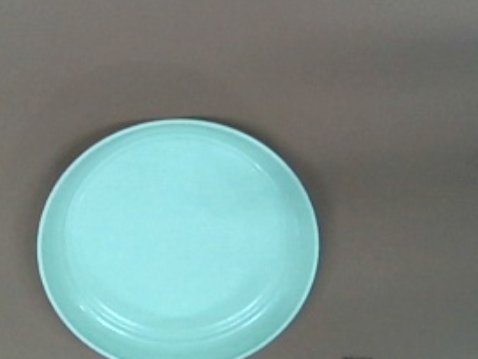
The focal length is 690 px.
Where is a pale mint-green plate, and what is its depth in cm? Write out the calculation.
Pixel: (177, 232)
Edges: (38, 245), (317, 245)
Span in pixels = 317 − 38 = 279 px
True span ≈ 19.7 cm
Distance from the camera = focal length × true span / span in pixels = 690 × 19.7 / 279 = 48.7 cm
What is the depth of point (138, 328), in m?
0.516
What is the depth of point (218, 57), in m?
0.466
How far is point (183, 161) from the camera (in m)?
0.483
